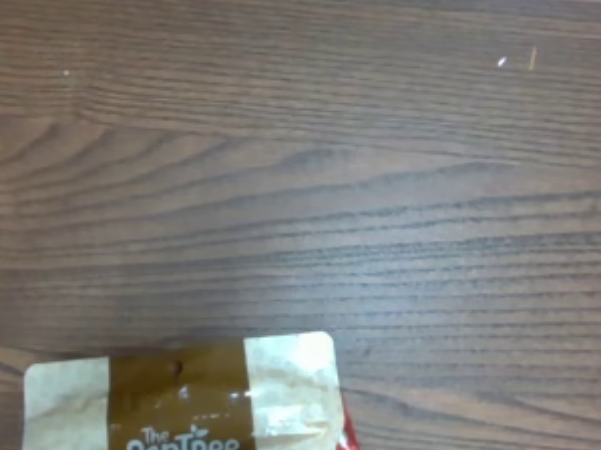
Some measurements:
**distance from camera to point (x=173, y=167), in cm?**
About 34 centimeters.

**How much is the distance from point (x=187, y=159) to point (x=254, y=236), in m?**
About 0.05 meters.

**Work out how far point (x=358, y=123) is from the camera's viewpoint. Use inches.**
About 14 inches.

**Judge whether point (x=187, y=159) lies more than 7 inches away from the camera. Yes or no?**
Yes.

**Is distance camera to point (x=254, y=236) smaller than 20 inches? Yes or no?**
Yes.

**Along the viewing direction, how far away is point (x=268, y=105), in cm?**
About 35 centimeters.

